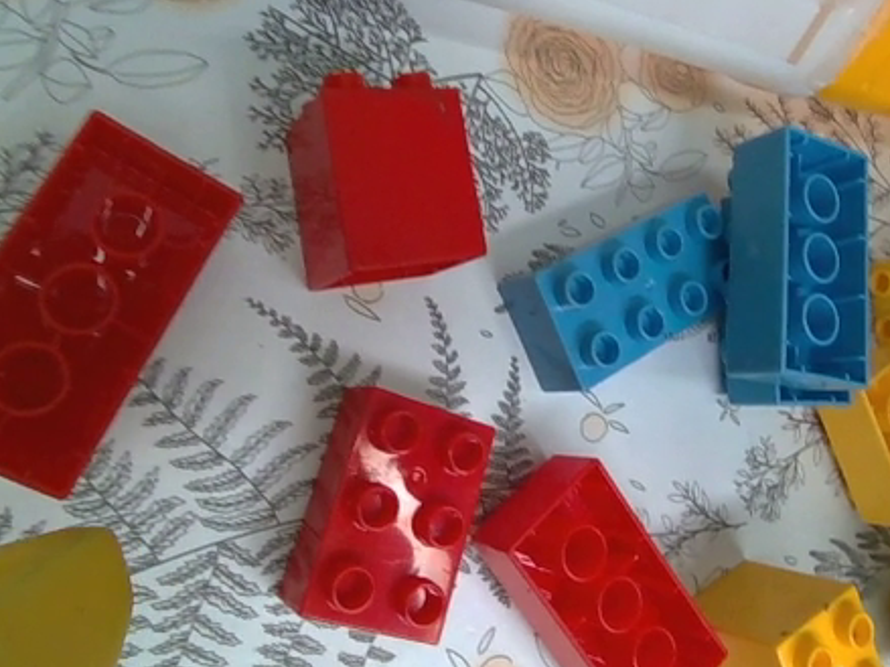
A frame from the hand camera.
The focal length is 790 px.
[request] Passing an item from the spot of the stray red lego located at (398, 485) to the spot of the blue lego located at (590, 313), which image direction does it move: right or left?
[reply] Right.
[request] If the two objects switched spots, which would shift right in the camera's view, the stray red lego located at (398, 485) or the blue lego located at (590, 313)?
[reply] The stray red lego.
